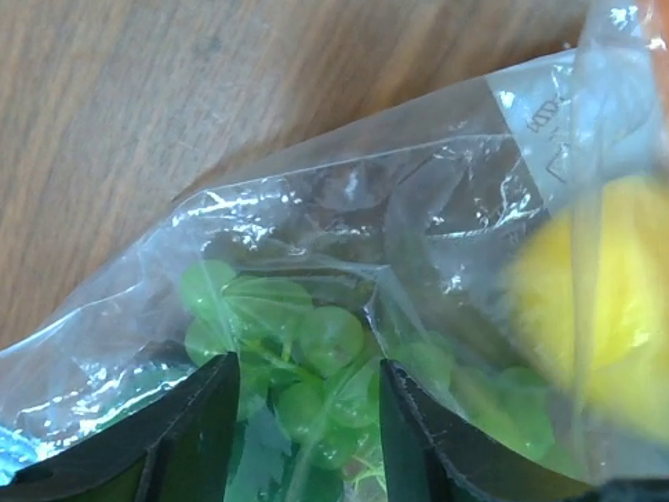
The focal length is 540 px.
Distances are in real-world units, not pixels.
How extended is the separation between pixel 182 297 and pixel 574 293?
0.383 ft

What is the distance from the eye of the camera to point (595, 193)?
0.14m

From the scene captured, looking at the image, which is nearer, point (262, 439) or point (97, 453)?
point (97, 453)

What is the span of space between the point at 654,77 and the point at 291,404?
13.0 cm

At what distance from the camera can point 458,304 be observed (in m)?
0.16

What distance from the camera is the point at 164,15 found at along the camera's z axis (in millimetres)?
142

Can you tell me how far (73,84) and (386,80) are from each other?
87 mm

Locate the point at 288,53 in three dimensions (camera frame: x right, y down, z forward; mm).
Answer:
(-12, -52, 145)

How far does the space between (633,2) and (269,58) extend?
0.299 feet

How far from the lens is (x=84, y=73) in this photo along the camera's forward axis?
150 mm

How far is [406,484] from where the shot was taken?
9.1cm

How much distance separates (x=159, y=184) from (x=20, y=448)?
0.417ft

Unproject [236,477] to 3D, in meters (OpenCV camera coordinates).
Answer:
(-0.030, 0.069, 0.160)

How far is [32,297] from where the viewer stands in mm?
184

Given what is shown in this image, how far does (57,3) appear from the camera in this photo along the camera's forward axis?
14.2 cm

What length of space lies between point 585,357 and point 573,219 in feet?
0.13

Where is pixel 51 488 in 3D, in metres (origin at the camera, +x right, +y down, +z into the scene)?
(-0.033, 0.028, 0.060)

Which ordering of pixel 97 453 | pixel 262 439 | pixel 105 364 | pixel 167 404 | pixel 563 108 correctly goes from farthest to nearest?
pixel 105 364 > pixel 262 439 > pixel 563 108 > pixel 167 404 > pixel 97 453

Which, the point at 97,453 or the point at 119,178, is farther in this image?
the point at 119,178

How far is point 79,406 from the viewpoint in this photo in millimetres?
190

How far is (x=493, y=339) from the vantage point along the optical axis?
161 mm

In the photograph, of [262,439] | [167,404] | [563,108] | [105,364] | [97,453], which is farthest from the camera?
[105,364]
